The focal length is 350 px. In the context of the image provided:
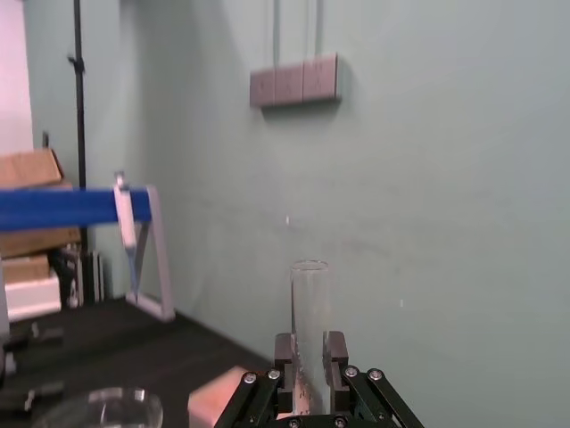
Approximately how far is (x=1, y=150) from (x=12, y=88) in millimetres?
390

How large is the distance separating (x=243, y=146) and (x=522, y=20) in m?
0.689

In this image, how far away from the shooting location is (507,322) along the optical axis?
2.012 ft

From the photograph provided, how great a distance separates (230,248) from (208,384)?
59.0cm

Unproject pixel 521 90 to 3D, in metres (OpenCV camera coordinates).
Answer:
(0.394, -0.206, 0.579)

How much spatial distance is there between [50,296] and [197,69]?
1.207 meters

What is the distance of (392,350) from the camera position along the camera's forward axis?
762mm

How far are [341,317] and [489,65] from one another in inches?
23.81

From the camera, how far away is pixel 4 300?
1.729 ft

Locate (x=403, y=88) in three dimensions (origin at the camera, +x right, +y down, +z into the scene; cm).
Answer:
(23.9, -25.2, 70.6)

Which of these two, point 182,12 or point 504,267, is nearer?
point 504,267

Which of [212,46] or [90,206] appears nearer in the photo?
[90,206]

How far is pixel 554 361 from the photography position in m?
0.572

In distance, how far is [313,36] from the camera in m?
0.833

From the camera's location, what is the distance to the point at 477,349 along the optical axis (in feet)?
2.124

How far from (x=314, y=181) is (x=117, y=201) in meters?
0.441

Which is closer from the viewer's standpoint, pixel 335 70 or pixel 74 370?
pixel 74 370

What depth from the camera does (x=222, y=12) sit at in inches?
40.48

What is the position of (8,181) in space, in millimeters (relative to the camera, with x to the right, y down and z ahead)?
(-1190, -140, 1513)

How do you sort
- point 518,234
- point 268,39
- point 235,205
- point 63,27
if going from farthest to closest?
point 63,27 > point 235,205 > point 268,39 > point 518,234

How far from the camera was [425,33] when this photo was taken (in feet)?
2.198

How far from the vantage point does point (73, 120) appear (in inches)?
72.49

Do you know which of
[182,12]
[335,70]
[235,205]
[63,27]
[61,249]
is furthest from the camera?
[63,27]
